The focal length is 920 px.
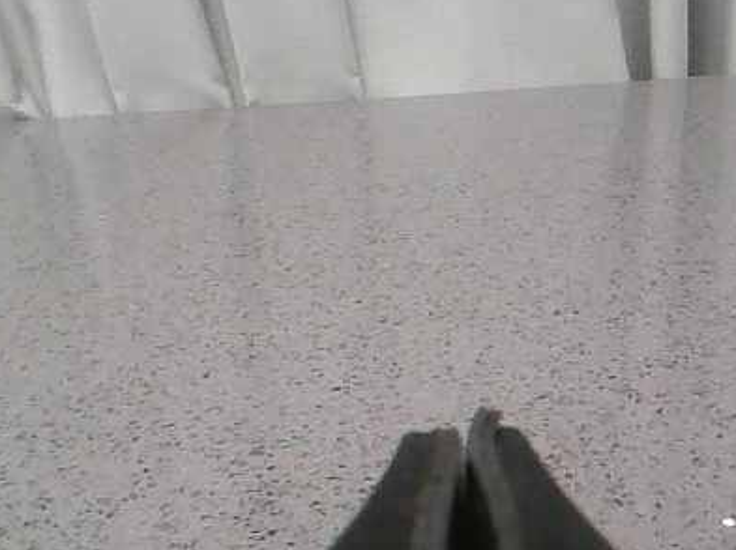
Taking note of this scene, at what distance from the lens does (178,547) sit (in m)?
0.242

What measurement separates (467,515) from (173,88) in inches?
24.37

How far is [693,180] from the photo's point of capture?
1.490ft

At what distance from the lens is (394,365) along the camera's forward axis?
31.4 centimetres

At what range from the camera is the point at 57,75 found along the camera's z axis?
0.694m

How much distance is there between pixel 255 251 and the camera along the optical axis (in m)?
0.425

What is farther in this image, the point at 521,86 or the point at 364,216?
the point at 521,86

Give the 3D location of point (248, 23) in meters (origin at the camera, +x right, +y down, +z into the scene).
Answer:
(-0.083, -0.176, 0.656)

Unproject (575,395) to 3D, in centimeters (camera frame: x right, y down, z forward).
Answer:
(6.5, 3.8, 28.3)

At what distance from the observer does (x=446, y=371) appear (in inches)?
12.08

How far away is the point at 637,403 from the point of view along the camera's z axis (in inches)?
10.84

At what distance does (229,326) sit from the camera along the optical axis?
1.171 ft

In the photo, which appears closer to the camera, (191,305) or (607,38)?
(191,305)

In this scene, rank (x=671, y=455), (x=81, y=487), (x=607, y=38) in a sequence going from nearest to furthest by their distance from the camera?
1. (x=671, y=455)
2. (x=81, y=487)
3. (x=607, y=38)

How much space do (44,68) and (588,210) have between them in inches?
17.44

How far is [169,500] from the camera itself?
0.852 feet

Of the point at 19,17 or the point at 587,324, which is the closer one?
the point at 587,324

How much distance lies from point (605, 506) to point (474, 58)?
479 mm

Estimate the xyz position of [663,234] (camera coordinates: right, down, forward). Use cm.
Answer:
(13.0, -1.8, 39.3)

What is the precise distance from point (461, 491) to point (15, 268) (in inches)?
14.56

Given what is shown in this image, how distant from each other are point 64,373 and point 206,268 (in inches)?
3.61

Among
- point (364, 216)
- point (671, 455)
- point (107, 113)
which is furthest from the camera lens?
point (107, 113)

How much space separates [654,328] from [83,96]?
0.512 metres
